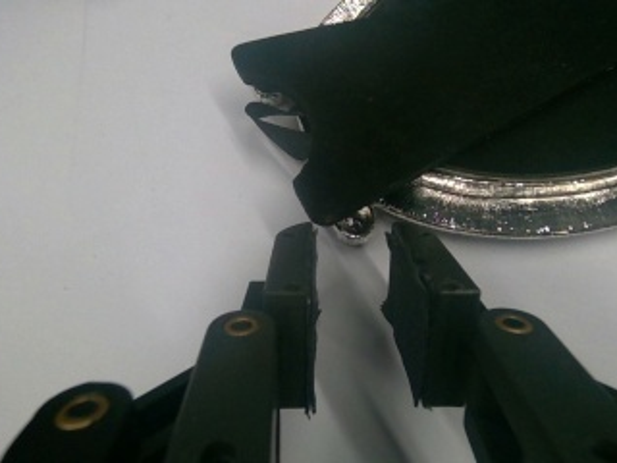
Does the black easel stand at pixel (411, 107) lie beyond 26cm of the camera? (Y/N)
N.
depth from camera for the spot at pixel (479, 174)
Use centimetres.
It's roughly 11.4cm from the lens.
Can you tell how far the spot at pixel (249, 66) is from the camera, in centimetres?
Approximately 12.8cm.
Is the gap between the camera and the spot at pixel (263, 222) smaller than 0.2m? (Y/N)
Y.
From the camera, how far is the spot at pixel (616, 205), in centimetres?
It's 11.3cm away.
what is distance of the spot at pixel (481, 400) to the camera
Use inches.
The spot at pixel (481, 400) sits about 2.6in away.
